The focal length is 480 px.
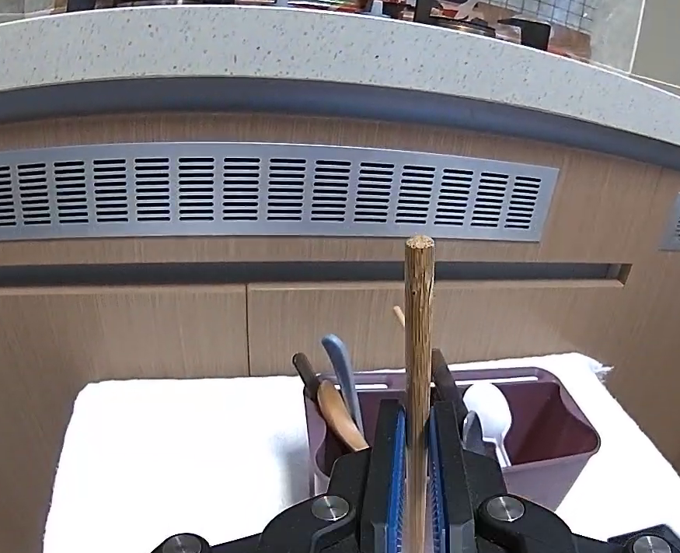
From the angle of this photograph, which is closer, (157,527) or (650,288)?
(157,527)

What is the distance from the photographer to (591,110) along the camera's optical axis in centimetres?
37.5

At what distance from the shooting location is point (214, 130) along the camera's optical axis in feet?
1.179

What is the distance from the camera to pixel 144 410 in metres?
0.403

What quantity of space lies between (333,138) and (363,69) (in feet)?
0.215

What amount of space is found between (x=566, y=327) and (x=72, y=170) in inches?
21.57

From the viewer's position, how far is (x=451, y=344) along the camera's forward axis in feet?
1.653

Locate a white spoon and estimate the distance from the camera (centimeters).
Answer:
(486, 406), 31.0 centimeters

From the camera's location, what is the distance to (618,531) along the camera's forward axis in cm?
30.6

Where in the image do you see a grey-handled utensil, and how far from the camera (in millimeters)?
(343, 374), 293 millimeters

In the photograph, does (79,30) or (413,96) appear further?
(413,96)

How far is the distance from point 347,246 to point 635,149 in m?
0.326

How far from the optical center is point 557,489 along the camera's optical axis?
0.277 m

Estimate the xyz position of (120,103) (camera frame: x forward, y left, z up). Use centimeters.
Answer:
(33.4, 17.7, 13.4)

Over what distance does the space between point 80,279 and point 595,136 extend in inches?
20.46

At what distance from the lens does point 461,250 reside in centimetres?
45.0

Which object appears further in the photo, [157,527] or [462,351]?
[462,351]

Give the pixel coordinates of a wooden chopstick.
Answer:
(417, 351)

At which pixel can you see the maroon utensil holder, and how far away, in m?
[556, 446], 0.312 m

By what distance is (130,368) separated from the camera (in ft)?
1.459

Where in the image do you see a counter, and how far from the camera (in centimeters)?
(255, 47), 31.2 centimeters

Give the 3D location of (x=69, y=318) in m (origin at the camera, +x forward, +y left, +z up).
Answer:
(0.408, 0.263, -0.038)
